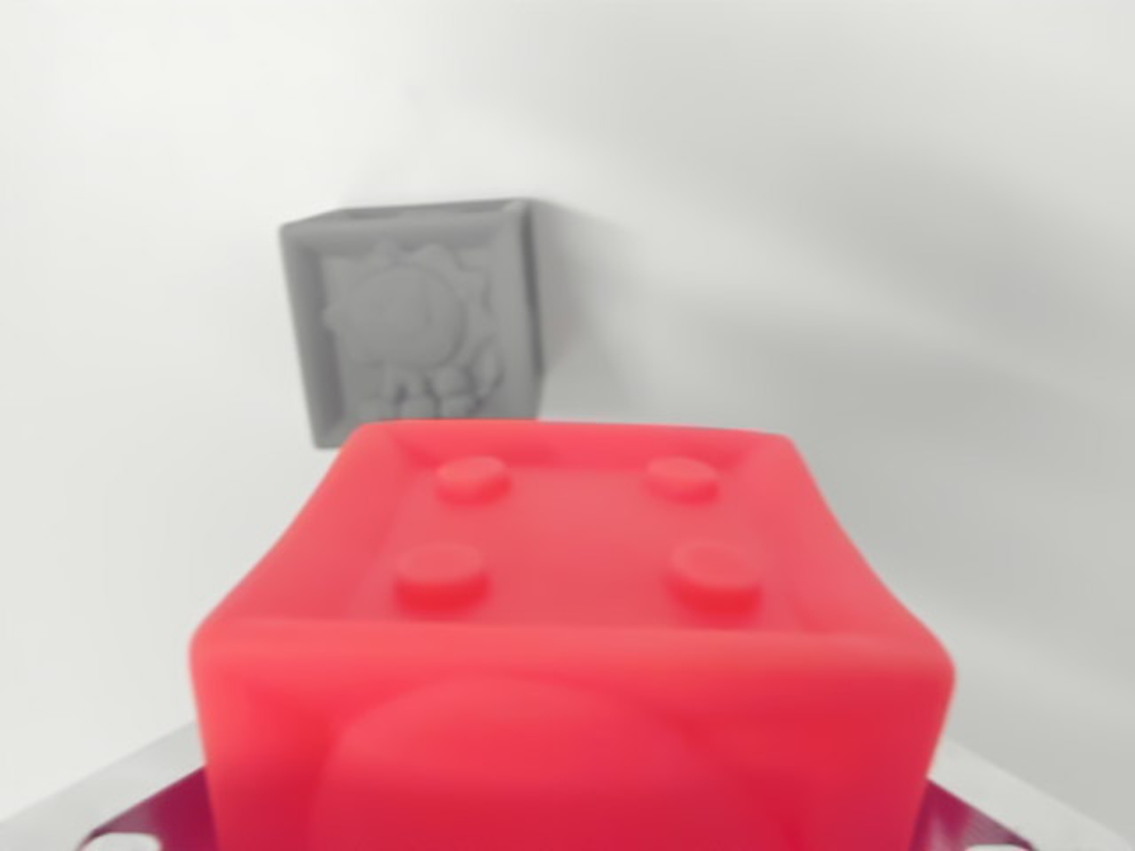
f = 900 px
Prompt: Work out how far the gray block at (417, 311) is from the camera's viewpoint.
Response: 21.3 cm

